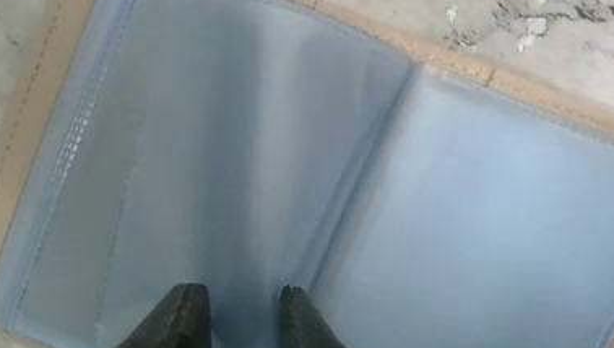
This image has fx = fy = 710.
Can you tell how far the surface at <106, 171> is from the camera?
167 mm
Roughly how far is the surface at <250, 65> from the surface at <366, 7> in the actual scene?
30 mm
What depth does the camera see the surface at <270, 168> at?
161 mm
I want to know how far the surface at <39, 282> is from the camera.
170 mm
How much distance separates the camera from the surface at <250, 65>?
161 mm
